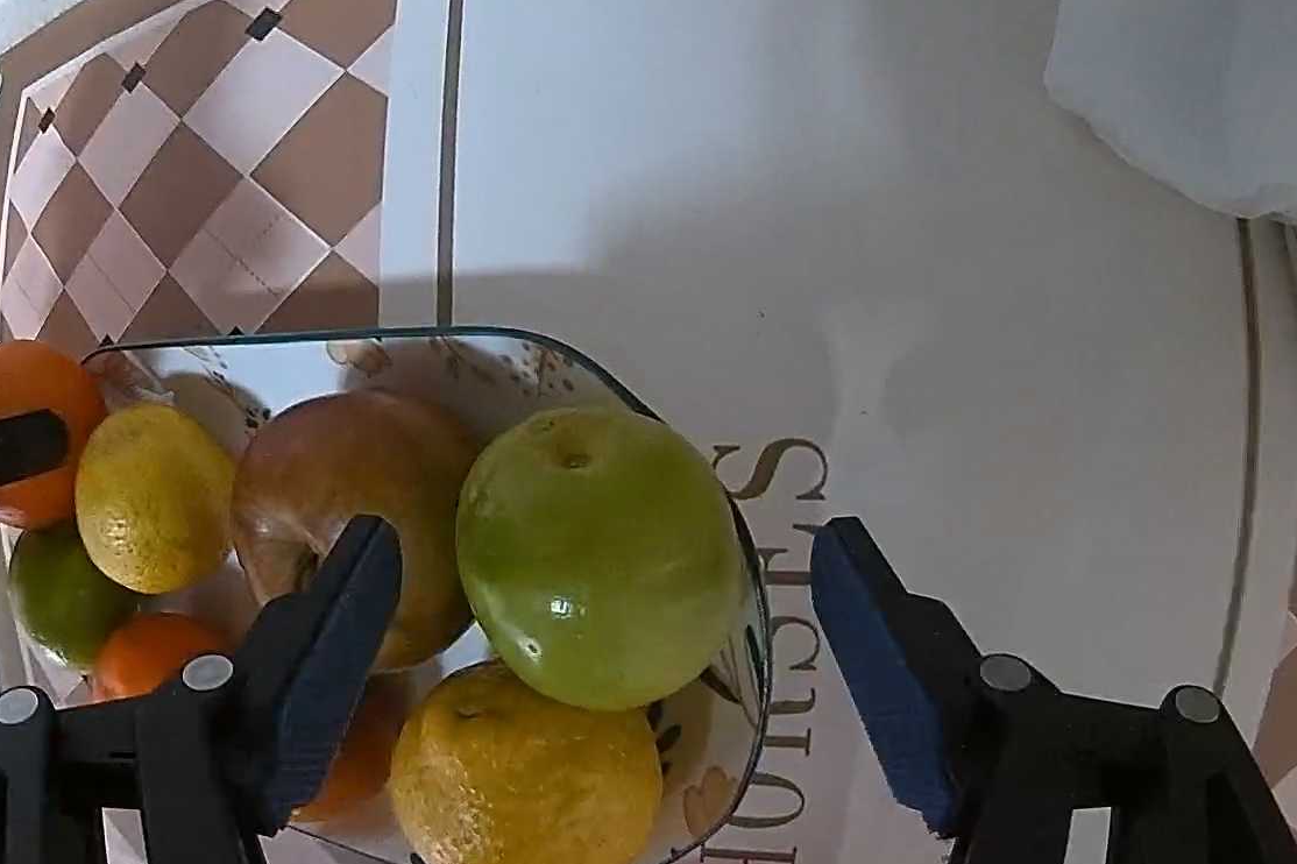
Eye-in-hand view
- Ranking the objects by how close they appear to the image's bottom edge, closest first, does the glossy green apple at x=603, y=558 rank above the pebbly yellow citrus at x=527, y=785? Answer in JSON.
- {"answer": "no"}
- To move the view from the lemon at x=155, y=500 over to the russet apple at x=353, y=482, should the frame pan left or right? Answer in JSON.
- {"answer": "right"}
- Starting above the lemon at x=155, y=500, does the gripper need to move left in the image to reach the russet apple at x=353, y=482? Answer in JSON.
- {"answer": "no"}
